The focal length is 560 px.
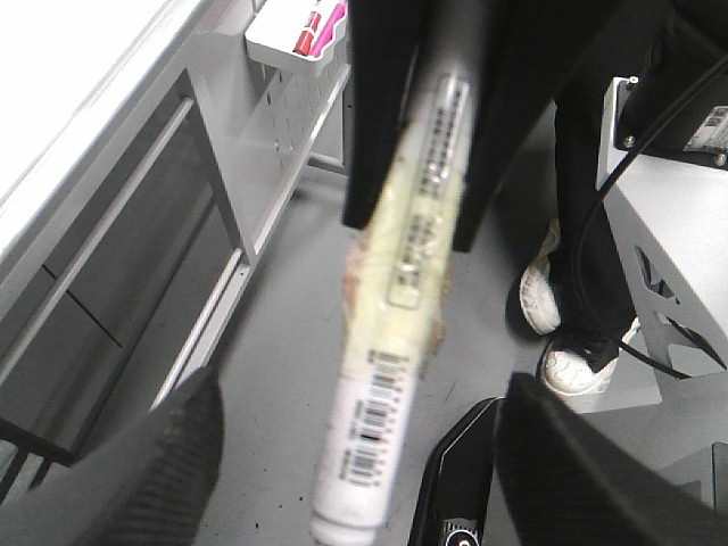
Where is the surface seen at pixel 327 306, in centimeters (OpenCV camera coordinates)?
(-8.0, 12.0, 119.3)

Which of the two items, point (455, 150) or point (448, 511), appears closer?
point (455, 150)

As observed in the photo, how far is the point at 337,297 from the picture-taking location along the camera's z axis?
3.953 ft

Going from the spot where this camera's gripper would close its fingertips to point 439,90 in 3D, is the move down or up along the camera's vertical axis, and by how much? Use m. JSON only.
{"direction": "up", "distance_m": 0.063}

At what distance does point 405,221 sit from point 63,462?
1.539 ft

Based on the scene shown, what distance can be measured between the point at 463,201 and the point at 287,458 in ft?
3.30

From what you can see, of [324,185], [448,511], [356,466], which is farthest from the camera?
[324,185]

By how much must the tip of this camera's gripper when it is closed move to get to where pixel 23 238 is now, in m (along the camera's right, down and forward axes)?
(-0.183, -0.040, 0.189)

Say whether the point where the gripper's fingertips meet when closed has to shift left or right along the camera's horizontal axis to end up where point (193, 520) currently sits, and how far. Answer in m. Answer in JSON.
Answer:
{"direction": "left", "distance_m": 0.029}

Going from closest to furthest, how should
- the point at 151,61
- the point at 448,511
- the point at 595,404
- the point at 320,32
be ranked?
the point at 151,61
the point at 320,32
the point at 448,511
the point at 595,404

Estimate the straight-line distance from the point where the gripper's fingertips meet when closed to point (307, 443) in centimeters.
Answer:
98.4

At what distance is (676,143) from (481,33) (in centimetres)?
42.7

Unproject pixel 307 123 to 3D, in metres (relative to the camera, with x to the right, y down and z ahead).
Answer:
(-0.089, -0.198, 0.873)

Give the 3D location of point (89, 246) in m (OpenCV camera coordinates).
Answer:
(-0.203, -0.003, 0.417)

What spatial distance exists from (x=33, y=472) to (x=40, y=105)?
277 mm

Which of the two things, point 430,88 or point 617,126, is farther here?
point 617,126

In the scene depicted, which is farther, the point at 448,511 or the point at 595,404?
the point at 595,404

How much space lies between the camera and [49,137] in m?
0.32

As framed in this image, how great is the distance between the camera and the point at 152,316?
1110mm

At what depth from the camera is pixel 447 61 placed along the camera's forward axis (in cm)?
10.6

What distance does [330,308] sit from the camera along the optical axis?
1190mm

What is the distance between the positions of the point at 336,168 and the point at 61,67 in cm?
100.4

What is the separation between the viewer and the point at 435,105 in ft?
0.35

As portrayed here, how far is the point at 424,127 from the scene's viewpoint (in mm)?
106

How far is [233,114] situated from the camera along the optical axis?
591mm

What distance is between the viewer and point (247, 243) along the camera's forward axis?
726 mm

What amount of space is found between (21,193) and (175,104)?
209 mm
